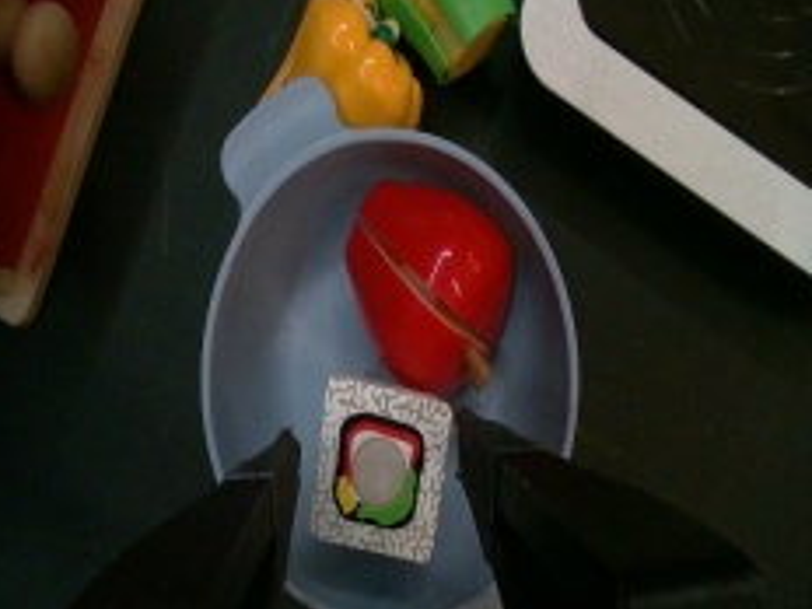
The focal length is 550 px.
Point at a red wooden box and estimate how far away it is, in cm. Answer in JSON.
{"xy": [22, 85], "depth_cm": 16.1}
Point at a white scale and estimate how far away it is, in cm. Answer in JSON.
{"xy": [705, 68], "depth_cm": 18.5}
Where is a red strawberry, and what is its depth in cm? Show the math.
Pixel: (439, 274)
Edges: (349, 258), (506, 317)
Size in the image = √((506 - 349)² + (317 - 258)²) = 168 px
Physical size ≈ 5.4 cm
Depth = focal length · physical size / size in the image = 550 · 5.4 / 168 = 17.7 cm
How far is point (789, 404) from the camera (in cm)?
21.8
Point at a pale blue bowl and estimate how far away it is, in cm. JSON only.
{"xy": [260, 278], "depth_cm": 18.7}
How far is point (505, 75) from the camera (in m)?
0.215
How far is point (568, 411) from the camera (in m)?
0.171
